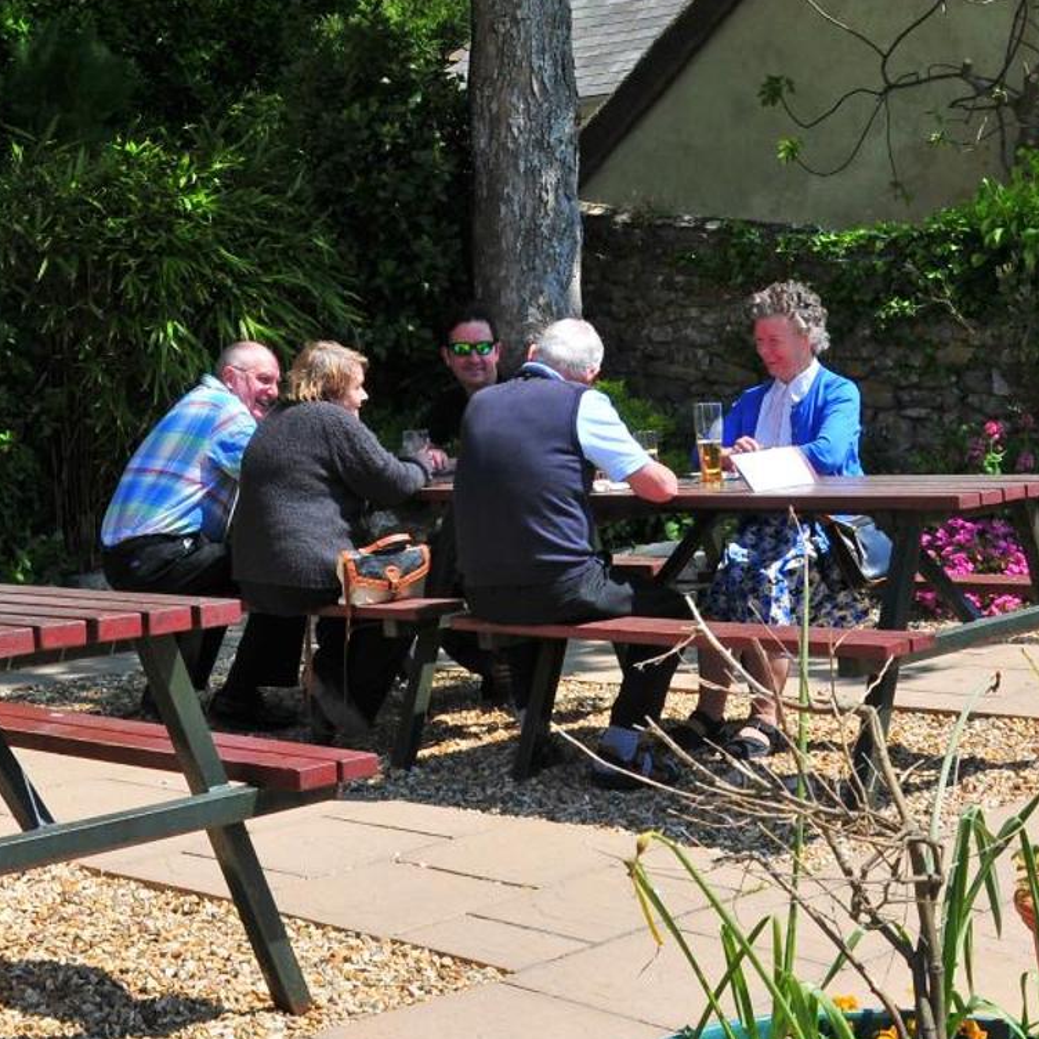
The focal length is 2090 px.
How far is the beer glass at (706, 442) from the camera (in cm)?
626.6
